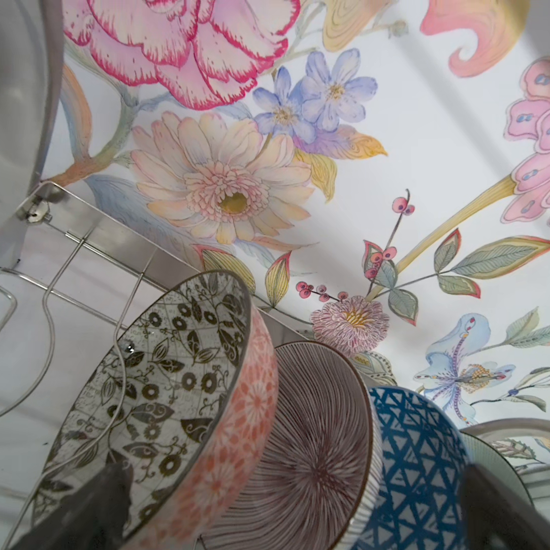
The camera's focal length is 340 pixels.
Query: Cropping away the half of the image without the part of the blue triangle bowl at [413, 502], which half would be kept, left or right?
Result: right
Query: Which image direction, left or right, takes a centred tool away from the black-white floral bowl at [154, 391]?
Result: right
